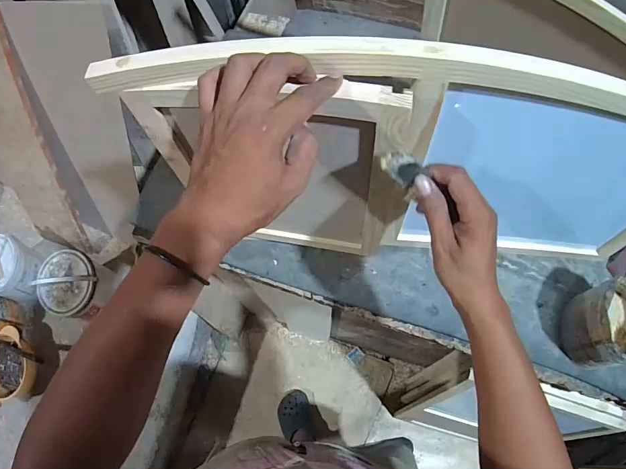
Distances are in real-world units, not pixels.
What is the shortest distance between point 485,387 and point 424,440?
1.005m

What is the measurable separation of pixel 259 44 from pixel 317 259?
0.401 metres

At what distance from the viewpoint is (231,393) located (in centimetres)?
125.8

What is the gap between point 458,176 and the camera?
334 millimetres

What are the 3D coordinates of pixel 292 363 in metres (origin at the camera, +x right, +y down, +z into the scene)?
(-0.062, 0.414, 1.300)

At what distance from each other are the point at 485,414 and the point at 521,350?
0.067 metres

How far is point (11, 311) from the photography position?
1018mm

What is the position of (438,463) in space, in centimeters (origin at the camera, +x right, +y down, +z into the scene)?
(42.4, 70.6, 114.6)

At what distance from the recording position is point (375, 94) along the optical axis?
0.301 meters

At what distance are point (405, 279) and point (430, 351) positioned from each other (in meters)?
0.563

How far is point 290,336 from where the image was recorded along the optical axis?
4.361 ft

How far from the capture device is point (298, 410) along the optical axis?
4.003 feet

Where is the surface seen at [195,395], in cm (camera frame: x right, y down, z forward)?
(-37.3, 51.7, 124.0)

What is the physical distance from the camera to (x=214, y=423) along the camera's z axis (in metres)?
1.214

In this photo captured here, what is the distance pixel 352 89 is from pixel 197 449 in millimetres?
1228

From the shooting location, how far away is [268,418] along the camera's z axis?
1.215 m

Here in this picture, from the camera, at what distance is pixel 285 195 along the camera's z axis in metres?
0.284
